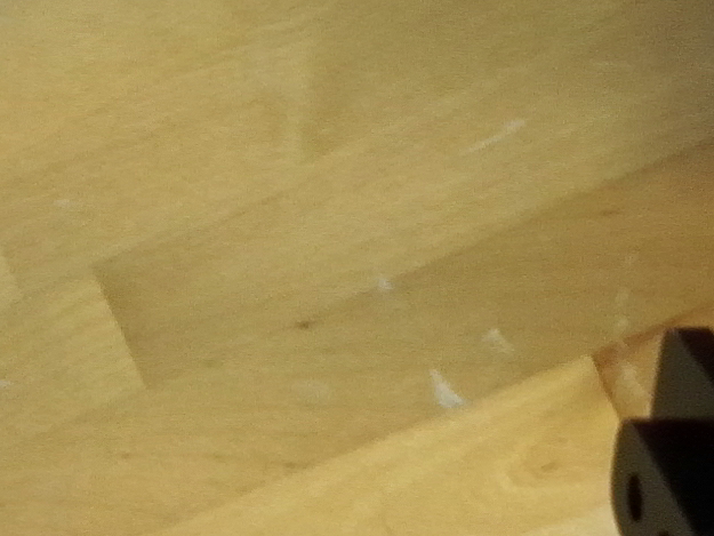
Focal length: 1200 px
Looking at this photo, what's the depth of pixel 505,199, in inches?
I'd estimate 9.2 in.
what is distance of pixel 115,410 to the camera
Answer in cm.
Around 24.9 cm.
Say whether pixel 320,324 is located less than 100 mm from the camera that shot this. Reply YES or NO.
NO.
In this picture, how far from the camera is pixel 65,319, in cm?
Somewhere near 24.9 cm.
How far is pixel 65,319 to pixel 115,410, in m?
Approximately 0.022 m.
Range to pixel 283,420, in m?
It's roughly 0.244 m from the lens.
